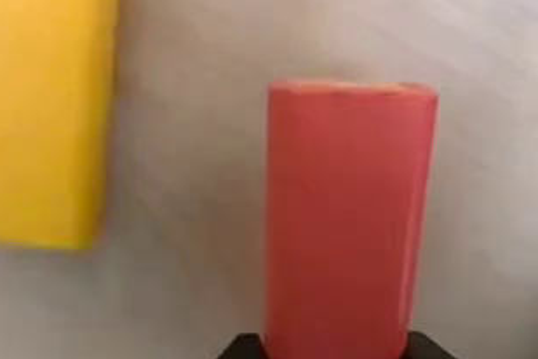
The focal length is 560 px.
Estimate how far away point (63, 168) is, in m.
0.10
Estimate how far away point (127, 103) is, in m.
0.10
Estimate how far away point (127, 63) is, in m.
0.10
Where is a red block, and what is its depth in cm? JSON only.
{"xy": [349, 152], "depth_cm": 8.0}
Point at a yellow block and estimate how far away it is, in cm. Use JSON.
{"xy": [32, 6], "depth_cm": 8.5}
